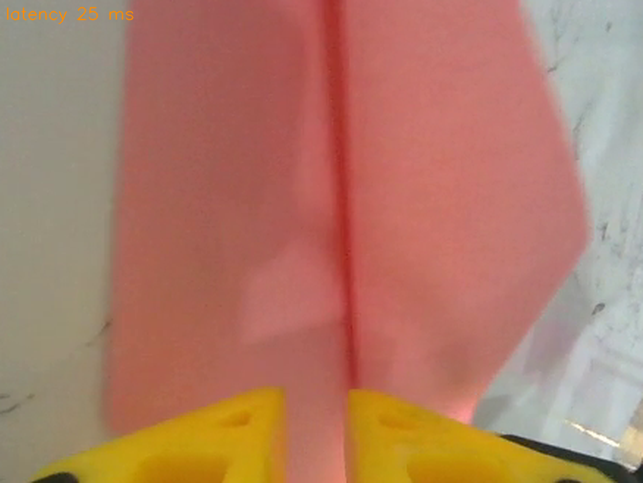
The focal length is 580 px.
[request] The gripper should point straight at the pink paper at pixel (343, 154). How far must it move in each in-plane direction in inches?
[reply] 0.2 in right, then 1.3 in up
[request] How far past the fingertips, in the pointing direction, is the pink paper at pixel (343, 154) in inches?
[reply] approximately 1.4 in
